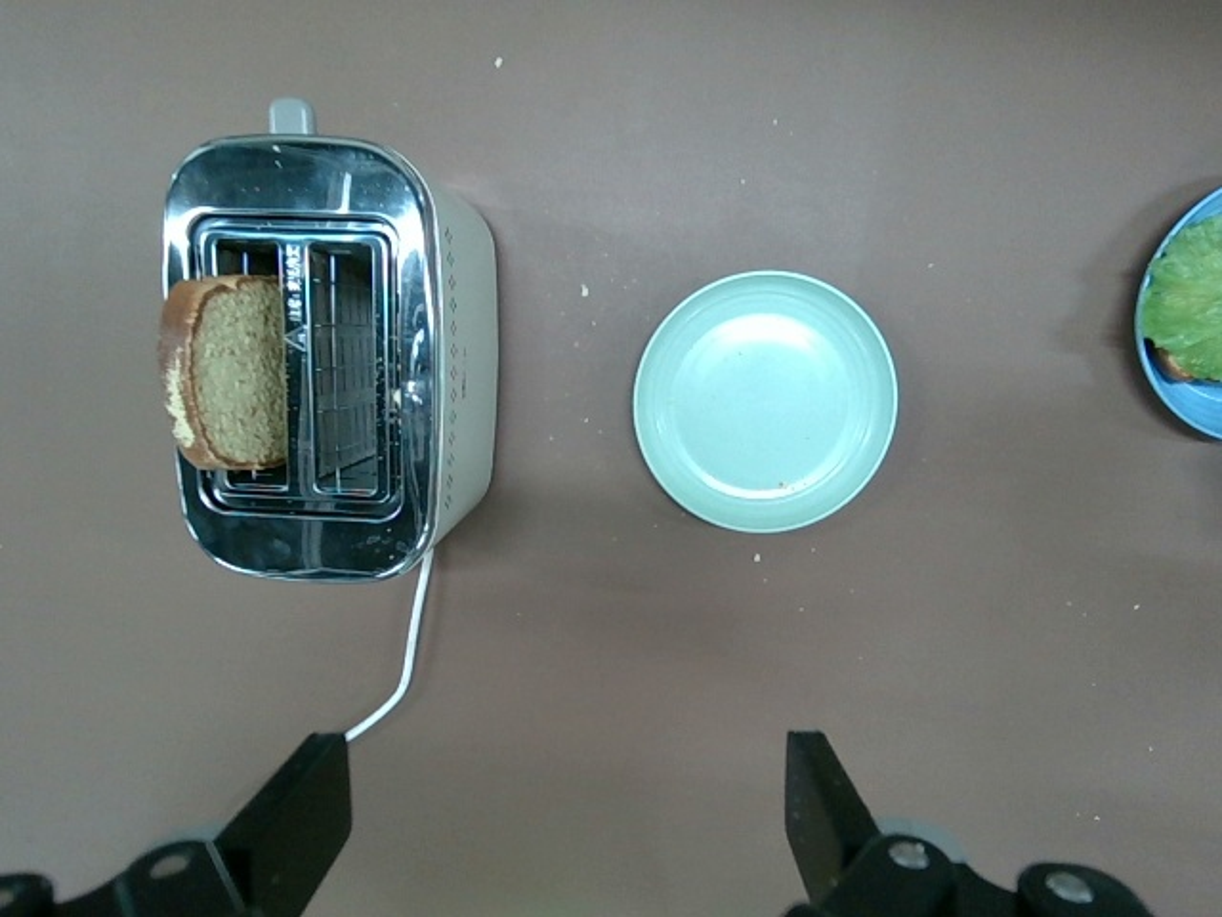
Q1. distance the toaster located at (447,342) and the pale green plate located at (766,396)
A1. I get 262 mm.

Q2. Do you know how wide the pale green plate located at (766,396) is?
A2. 200 mm wide.

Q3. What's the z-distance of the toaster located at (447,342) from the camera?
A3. That's 421 mm.

